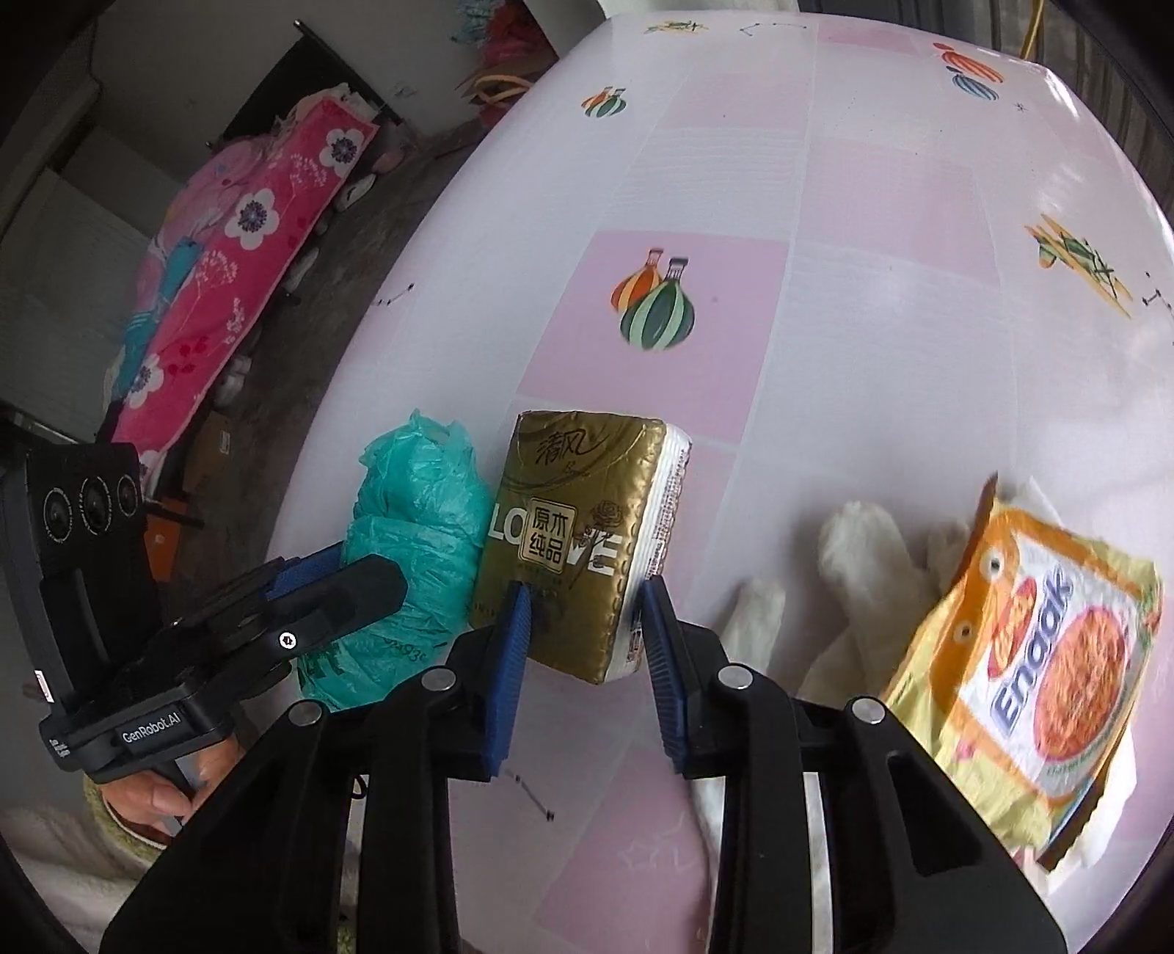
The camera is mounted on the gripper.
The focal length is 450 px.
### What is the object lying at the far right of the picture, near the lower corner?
It is a yellow and orange snack packet labelled Enaak.

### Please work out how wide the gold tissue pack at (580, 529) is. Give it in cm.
5.3 cm.

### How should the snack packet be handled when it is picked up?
Grip it gently to avoid crushing the contents

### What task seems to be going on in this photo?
Picking up items with hand-held grippers

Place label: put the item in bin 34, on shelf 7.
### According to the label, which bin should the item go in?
The item should go in bin 34.

